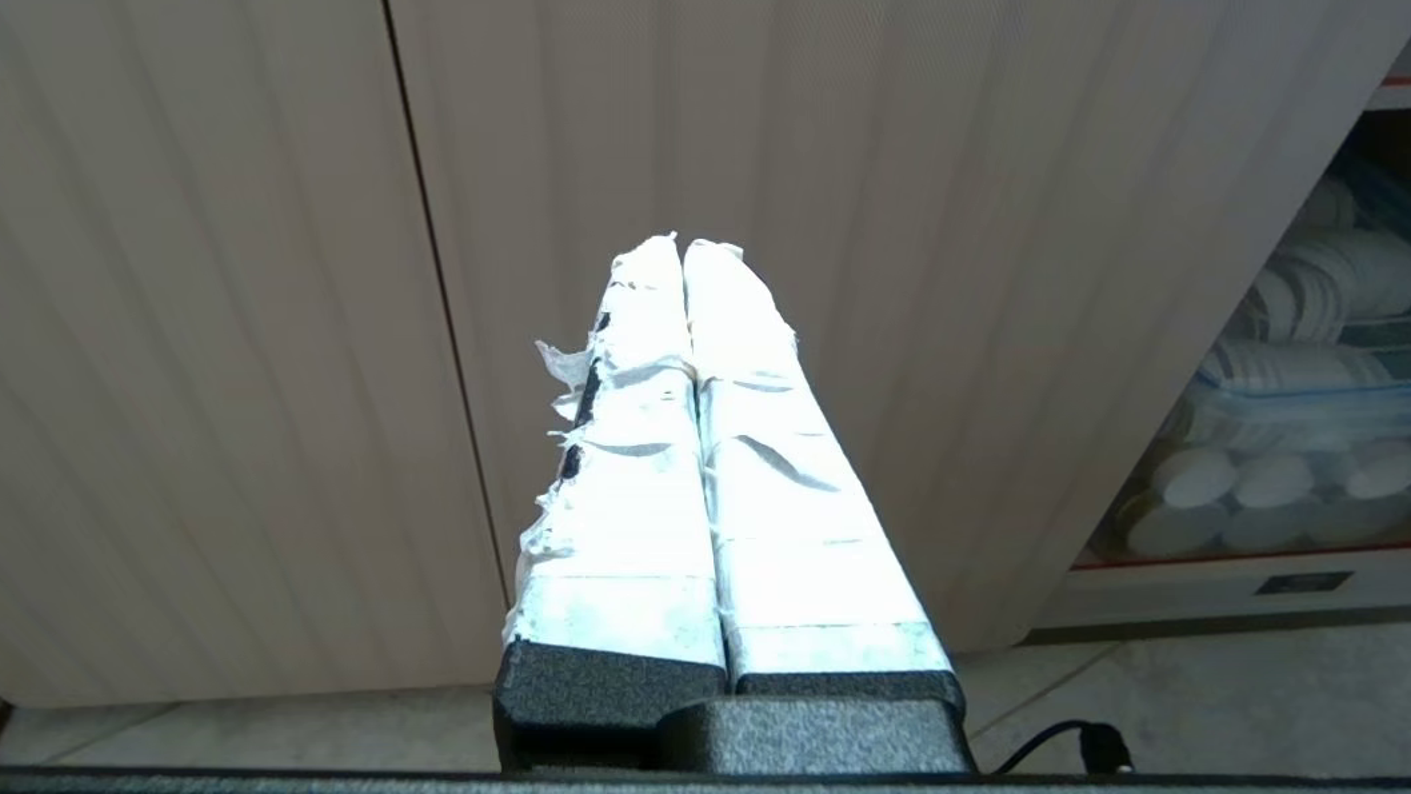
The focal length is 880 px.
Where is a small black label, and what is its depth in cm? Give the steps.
Location: (1291, 582)
Endpoints: (1261, 585), (1344, 581)
Size in the image = sqrt((1344 - 1261)**2 + (585 - 581)**2) = 83 px
Physical size ~ 6.6 cm
Distance = focal length * physical size / size in the image = 880 * 6.6 / 83 = 70.0 cm
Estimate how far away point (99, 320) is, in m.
0.427
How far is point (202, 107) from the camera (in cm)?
35.3
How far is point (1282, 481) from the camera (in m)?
0.686
